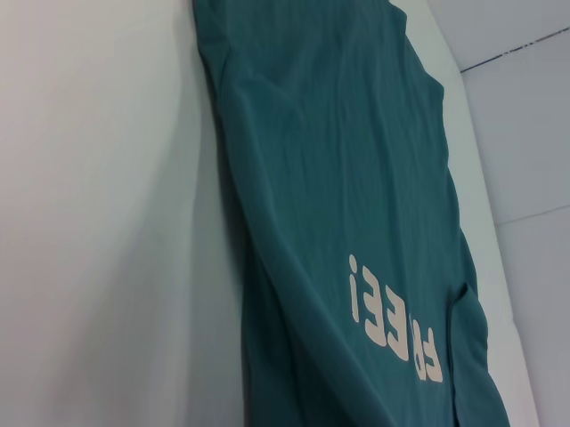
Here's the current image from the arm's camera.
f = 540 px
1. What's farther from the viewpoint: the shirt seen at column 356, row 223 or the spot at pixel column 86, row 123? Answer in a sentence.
The shirt seen at column 356, row 223 is further away.
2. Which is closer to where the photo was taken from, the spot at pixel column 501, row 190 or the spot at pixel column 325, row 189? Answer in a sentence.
The spot at pixel column 325, row 189 is nearer the lens.
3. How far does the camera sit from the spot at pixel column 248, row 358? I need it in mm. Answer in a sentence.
The depth is 246 millimeters.
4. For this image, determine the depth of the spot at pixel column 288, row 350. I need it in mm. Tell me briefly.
Depth: 263 millimeters.
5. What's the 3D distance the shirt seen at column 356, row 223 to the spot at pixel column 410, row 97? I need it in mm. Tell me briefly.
Straight line: 332 millimeters.
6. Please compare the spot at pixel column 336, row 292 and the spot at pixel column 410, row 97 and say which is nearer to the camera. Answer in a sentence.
Pretty sure it's the spot at pixel column 336, row 292.
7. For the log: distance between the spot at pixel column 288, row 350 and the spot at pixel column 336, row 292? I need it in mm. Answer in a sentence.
It comes to 86 millimeters.
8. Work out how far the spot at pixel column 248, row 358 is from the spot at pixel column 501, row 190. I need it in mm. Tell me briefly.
Somewhere around 926 millimeters.
